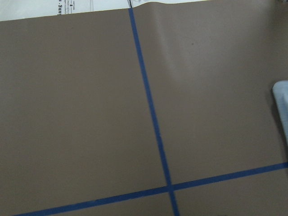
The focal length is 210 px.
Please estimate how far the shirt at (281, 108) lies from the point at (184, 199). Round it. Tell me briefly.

That's roughly 11 inches.

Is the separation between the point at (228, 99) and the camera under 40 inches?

yes

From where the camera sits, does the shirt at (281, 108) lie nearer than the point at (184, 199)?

no

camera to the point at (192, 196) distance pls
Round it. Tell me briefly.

That's 14 inches.

